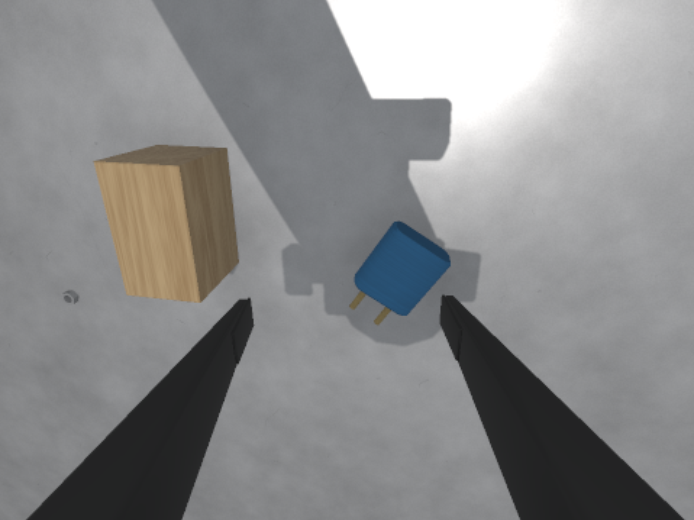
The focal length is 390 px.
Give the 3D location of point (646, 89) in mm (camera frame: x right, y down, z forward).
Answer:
(144, -82, 190)

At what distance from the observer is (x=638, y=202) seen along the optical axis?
8.33 inches

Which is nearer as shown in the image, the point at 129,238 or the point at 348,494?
the point at 129,238

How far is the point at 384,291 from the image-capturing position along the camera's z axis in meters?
0.23

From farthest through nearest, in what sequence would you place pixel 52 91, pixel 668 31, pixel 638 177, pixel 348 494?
pixel 348 494
pixel 52 91
pixel 638 177
pixel 668 31

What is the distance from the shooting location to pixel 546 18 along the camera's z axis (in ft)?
0.60

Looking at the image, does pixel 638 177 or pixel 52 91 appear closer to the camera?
pixel 638 177

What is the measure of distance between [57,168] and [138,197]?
0.362 ft

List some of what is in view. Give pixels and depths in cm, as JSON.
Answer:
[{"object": "nut", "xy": [70, 297], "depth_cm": 30.1}, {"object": "block", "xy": [170, 219], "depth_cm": 19.7}, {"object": "charger", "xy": [400, 271], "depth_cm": 22.6}]

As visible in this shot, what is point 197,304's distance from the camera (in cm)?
28.5

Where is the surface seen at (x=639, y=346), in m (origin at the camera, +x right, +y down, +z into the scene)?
(0.182, 0.054, 0.246)

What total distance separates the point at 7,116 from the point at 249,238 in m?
0.17

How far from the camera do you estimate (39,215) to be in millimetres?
274

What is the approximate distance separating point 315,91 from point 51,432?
0.41m

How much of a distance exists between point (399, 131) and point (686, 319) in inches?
7.98

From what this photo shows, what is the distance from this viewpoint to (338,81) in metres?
0.21

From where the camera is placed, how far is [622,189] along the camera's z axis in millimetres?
210

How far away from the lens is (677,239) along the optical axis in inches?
8.52
